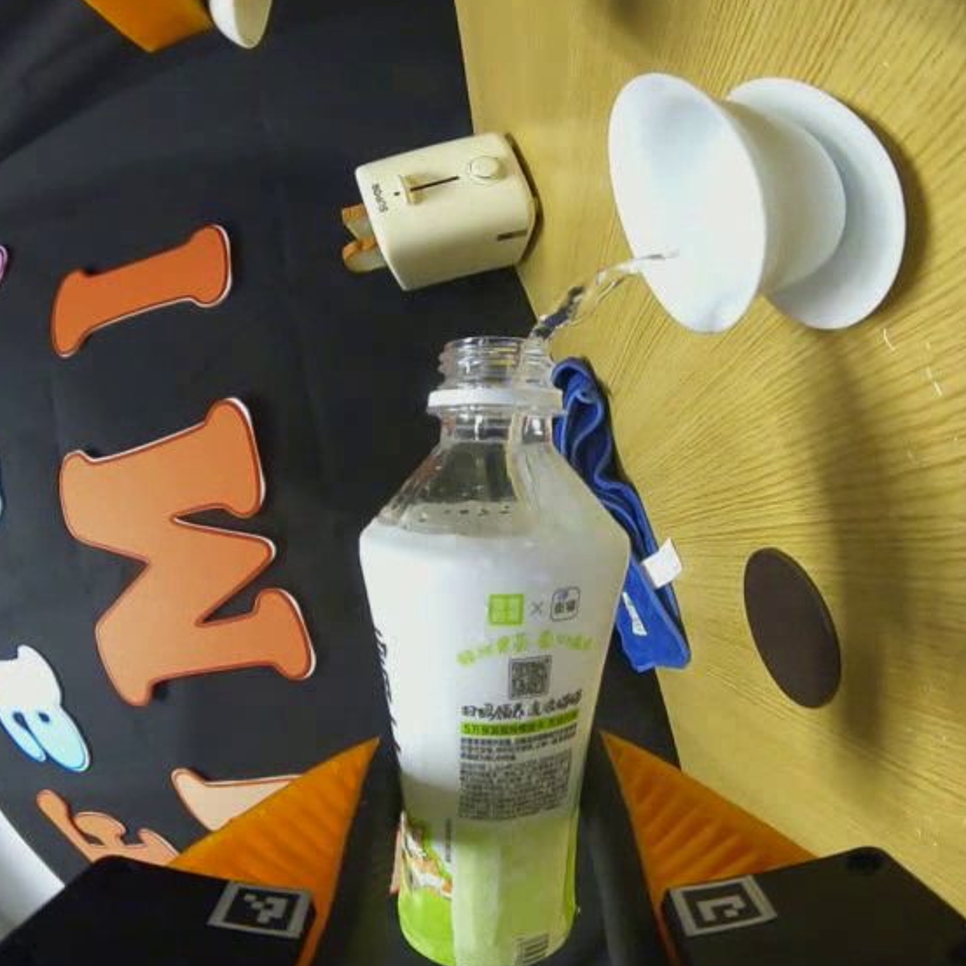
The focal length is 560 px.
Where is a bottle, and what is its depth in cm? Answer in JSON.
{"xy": [495, 551], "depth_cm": 9.4}
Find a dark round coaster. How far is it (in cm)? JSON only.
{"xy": [790, 621], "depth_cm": 26.3}
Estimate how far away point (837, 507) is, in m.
0.200
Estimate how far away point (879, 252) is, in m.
0.108
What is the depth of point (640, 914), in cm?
6.3
